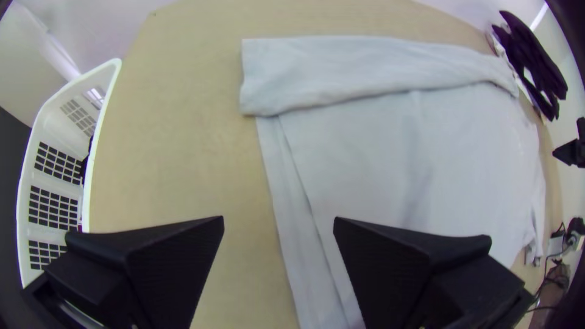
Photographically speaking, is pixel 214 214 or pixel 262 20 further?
pixel 262 20

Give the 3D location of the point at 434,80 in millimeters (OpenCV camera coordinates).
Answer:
(232, -130, 226)

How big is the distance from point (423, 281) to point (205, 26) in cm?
38.2

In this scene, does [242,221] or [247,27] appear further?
[247,27]

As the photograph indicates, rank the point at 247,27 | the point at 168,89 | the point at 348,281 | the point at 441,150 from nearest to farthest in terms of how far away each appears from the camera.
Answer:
the point at 348,281, the point at 441,150, the point at 168,89, the point at 247,27

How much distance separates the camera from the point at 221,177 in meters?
0.197

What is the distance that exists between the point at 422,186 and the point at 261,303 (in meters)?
0.201

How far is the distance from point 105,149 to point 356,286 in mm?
311

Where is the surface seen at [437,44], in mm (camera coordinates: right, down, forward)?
(298, -232, 254)

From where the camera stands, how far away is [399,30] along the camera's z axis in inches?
10.31

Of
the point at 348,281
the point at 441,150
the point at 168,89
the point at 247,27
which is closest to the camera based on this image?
the point at 348,281

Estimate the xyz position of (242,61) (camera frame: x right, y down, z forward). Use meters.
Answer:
(-0.045, -0.136, 0.240)

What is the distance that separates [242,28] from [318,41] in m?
0.116

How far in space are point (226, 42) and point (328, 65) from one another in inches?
5.71

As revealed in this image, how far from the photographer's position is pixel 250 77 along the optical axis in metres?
0.216

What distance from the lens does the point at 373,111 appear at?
21.2 cm

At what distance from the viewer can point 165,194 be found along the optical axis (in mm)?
194

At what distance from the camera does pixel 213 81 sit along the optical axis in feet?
0.761

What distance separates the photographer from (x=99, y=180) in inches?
7.93

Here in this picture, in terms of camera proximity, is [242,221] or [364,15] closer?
[242,221]

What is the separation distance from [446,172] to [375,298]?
0.682 feet

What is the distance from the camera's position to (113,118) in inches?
8.98

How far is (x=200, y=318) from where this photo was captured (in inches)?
6.15
